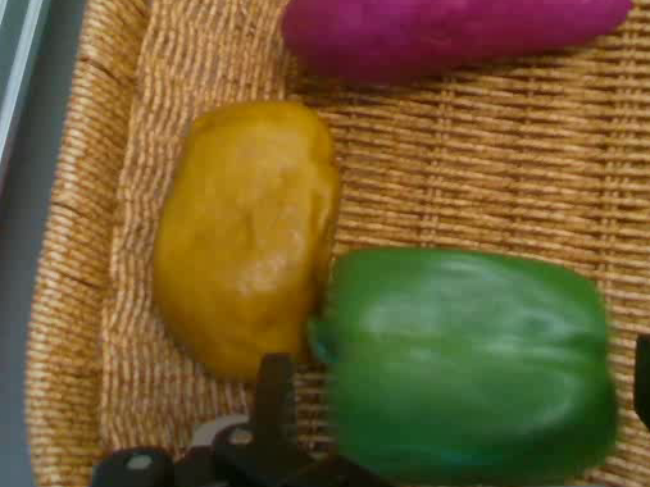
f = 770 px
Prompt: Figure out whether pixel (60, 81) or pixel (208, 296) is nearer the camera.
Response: pixel (208, 296)

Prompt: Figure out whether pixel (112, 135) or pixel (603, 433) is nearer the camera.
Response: pixel (603, 433)

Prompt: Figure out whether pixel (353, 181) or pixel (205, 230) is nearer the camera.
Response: pixel (205, 230)

